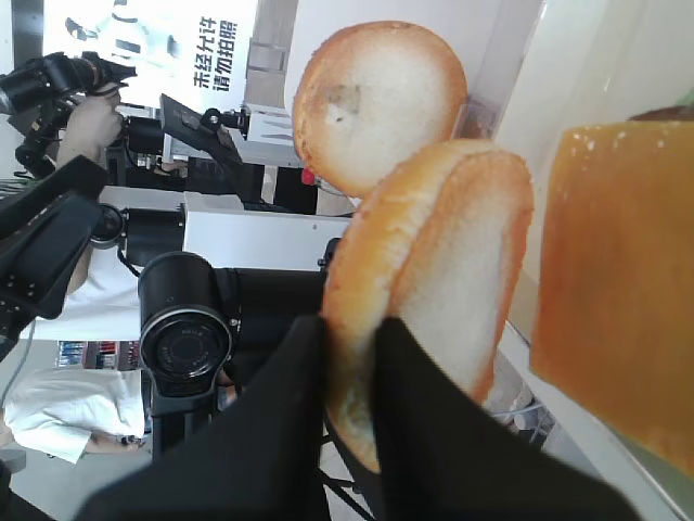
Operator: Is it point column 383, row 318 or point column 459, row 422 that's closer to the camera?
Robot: point column 459, row 422
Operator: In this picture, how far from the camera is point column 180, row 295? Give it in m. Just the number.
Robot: 0.378
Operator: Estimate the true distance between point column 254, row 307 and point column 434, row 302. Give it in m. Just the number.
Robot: 0.267
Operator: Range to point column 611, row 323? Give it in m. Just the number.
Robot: 0.144
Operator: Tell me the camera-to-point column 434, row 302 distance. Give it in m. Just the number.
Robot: 0.146
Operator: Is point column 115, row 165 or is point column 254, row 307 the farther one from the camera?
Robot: point column 115, row 165
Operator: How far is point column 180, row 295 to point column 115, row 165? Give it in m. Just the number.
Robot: 1.211
